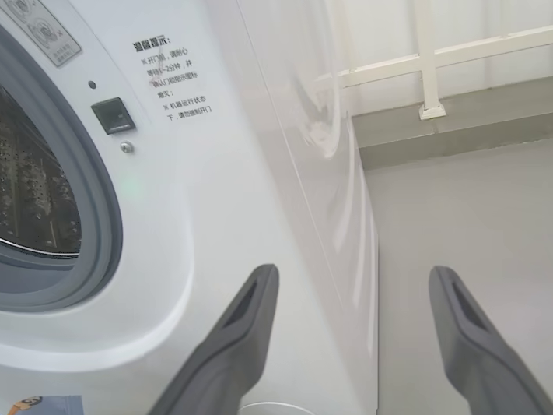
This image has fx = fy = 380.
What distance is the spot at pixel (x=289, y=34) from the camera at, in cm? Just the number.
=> 31.9
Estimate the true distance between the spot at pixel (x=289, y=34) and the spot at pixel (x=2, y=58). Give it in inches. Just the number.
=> 7.7
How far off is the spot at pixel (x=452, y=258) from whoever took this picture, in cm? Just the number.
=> 63.4
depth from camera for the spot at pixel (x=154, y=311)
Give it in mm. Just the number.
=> 377
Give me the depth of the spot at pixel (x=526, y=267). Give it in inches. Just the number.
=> 22.1
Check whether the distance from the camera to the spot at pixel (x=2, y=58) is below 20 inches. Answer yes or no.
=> Yes.
